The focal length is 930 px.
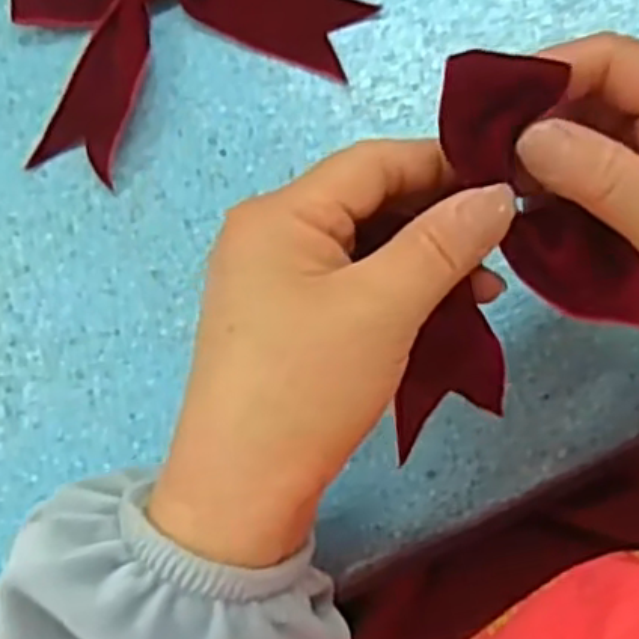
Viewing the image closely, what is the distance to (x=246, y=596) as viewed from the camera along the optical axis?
0.265m

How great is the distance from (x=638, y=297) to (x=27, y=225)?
0.264m

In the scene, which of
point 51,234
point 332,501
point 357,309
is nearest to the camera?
point 357,309

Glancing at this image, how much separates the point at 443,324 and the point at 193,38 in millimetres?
201

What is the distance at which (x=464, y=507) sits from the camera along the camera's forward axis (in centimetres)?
36.9

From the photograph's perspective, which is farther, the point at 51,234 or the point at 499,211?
the point at 51,234

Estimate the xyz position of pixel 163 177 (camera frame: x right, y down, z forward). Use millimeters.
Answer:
(-65, -62, 412)

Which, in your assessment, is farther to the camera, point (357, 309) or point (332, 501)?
point (332, 501)

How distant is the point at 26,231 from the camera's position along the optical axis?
0.418 meters

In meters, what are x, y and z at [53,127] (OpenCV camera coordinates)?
(-0.113, -0.084, 0.423)

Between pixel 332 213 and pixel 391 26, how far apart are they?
17.2 cm

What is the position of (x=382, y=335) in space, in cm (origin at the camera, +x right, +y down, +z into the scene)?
(1.7, 0.4, 25.2)

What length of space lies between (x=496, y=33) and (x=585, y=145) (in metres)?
0.152

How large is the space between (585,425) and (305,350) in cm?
16.3

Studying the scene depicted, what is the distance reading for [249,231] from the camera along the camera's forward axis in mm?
264

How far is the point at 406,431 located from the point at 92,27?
0.786ft

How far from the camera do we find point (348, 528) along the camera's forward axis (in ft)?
1.227

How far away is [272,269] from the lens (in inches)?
10.07

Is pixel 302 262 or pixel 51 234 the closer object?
pixel 302 262

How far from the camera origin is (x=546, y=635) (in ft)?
0.990

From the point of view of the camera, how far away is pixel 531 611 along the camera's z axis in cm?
32.6

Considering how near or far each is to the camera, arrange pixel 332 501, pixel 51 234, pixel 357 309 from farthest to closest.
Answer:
pixel 51 234 → pixel 332 501 → pixel 357 309

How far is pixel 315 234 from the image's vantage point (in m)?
0.265
